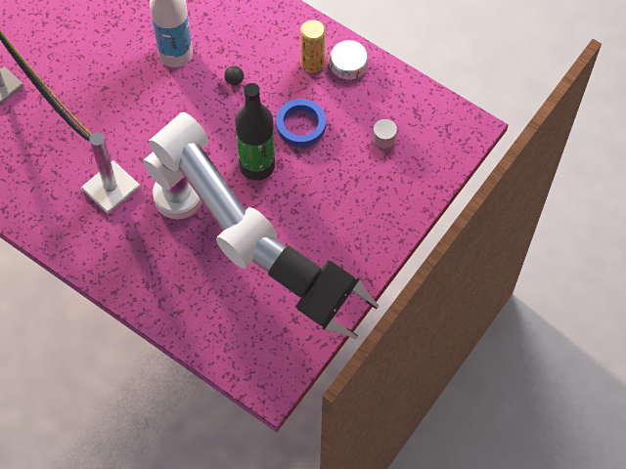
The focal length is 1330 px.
Can you see whether the can at column 312, row 46 or the point at column 369, row 34 is farther from the camera?
=> the point at column 369, row 34
how far away is the cylinder at column 384, row 133 from the can at column 312, row 46
Give it in m.
=> approx. 0.24 m
Can you see whether the point at column 613, row 454 or the point at column 137, row 189 is farther from the camera?
=> the point at column 613, row 454
